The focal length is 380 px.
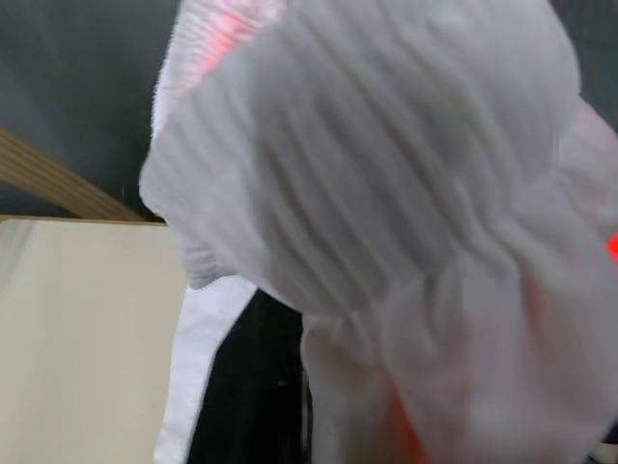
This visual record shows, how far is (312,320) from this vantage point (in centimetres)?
6.5

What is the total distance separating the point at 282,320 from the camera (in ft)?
0.210

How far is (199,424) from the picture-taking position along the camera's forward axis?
0.060 meters

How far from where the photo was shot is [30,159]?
1.380ft

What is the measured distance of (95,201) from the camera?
0.489 metres

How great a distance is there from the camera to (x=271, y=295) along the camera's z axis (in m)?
0.067

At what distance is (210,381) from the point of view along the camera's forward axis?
61 mm
